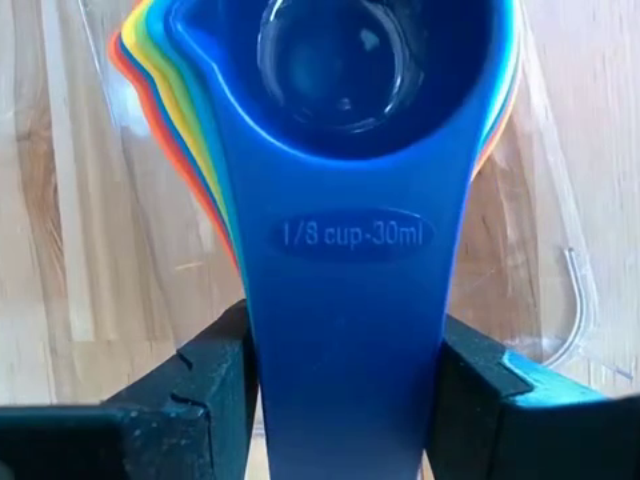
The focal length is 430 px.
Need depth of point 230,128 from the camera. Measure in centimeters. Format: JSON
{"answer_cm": 7.0}
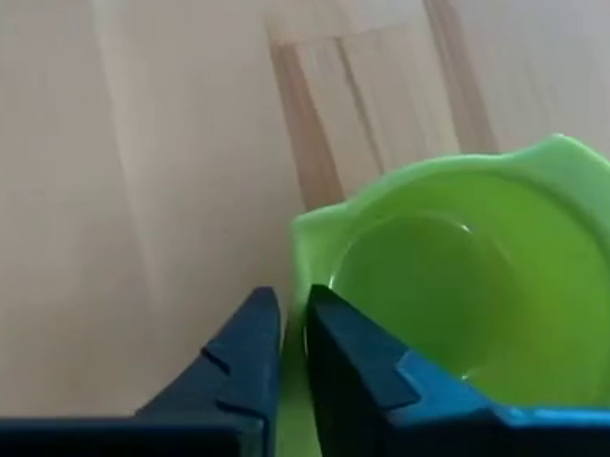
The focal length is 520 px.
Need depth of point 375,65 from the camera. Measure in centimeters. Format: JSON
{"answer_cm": 14.1}
